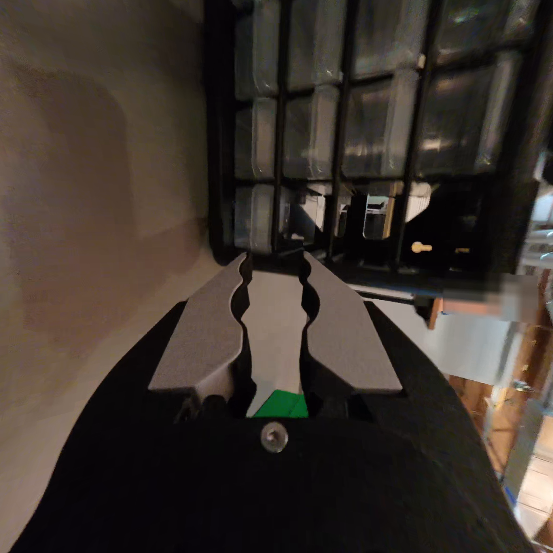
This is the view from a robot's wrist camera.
the point at [462, 46] range from camera: 12.6 cm
the point at [417, 352] depth from viewpoint: 7.3 cm
the point at [464, 342] depth estimate: 398.5 cm
